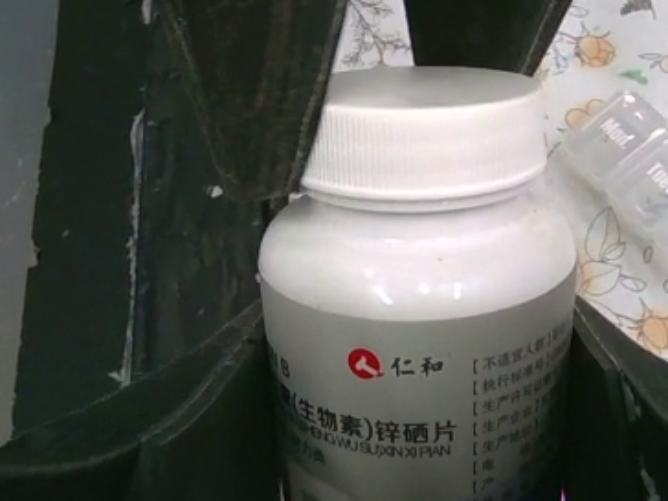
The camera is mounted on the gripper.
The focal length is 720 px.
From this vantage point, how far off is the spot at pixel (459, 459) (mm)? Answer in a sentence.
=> The depth is 102 millimeters.
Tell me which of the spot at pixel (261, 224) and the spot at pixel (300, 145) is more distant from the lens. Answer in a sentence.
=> The spot at pixel (261, 224) is deeper.
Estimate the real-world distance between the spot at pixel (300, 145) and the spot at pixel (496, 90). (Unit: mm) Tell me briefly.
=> Around 29 millimeters, point to point.
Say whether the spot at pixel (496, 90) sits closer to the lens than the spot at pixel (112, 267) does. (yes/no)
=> yes
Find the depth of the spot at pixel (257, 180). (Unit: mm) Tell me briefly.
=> 100 millimeters.
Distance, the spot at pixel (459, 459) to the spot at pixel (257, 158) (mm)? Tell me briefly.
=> Straight line: 50 millimeters.
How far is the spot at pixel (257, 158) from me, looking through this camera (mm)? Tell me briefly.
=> Estimated at 97 millimeters.
